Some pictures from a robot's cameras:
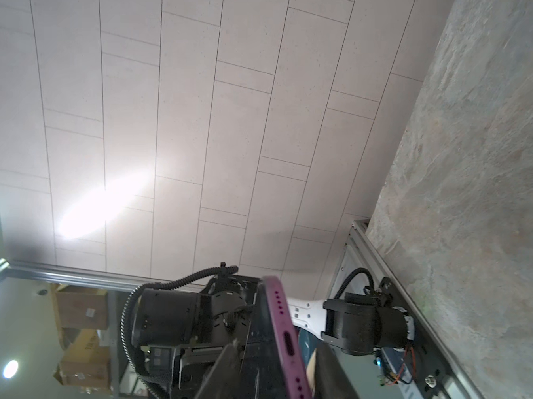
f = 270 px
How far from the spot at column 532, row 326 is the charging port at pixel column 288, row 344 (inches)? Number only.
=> 14.1
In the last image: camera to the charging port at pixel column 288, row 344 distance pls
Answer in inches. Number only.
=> 3.4
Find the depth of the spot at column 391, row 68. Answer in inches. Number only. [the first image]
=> 23.5
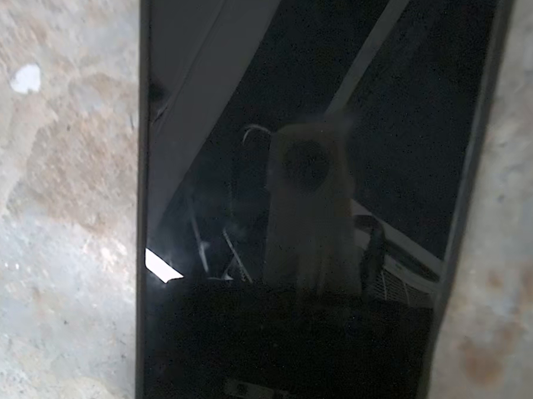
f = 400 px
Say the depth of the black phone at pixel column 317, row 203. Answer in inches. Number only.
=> 4.0
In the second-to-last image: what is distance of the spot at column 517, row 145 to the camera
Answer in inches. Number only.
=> 13.1
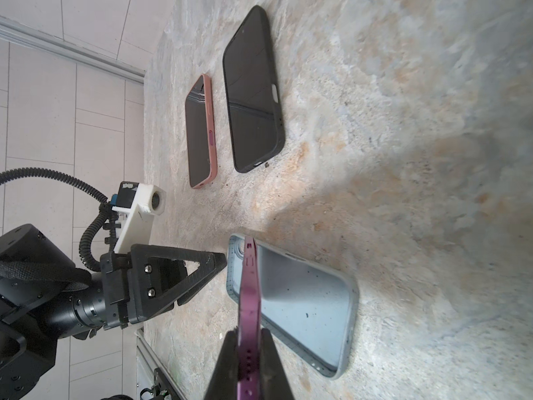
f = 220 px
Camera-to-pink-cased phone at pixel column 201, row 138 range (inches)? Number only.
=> 12.8
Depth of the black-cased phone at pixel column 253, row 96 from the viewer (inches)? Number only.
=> 9.6
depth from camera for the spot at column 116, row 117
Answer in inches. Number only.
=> 25.5
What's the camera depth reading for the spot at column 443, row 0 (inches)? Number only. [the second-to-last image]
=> 3.8
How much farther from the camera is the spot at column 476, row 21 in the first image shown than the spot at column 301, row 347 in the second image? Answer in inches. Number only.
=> 13.2
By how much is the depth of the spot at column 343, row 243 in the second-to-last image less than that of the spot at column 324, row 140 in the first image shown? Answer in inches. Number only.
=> 21.6
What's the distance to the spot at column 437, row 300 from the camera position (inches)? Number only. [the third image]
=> 5.1
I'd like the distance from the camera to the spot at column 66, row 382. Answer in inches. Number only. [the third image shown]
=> 19.1
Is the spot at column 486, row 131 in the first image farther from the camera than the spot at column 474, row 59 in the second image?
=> Yes
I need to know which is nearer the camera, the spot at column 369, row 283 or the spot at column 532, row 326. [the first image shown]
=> spot at column 532, row 326
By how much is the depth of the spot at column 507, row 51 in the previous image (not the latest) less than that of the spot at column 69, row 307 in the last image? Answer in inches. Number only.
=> 3.7
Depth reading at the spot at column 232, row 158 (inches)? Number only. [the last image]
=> 11.1
